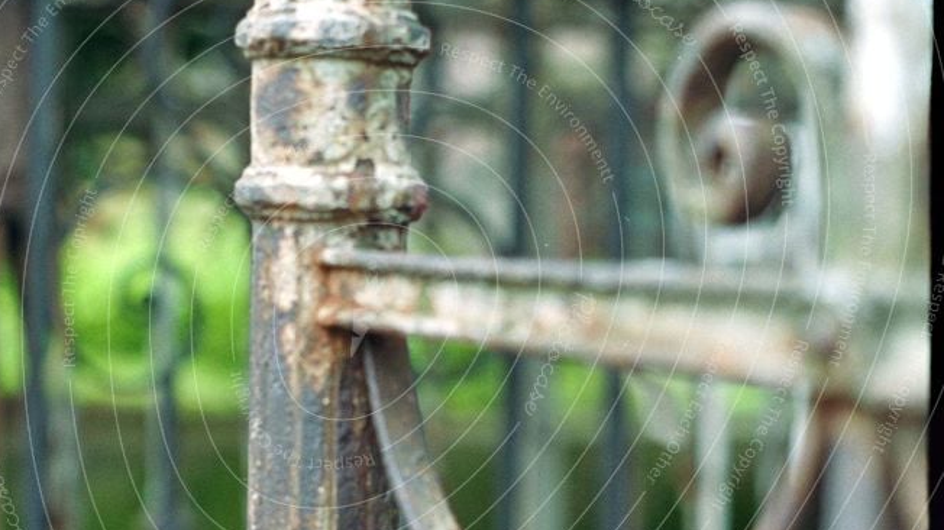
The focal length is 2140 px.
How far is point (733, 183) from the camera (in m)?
0.786
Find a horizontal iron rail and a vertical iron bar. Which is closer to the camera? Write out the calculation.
Horizontal iron rail: at (643, 317), depth ≈ 79.2 cm
Vertical iron bar: at (162, 380), depth ≈ 133.8 cm
Compare the depths: 79.2 < 133.8
Answer: horizontal iron rail
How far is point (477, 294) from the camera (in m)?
0.851
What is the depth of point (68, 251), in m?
1.399
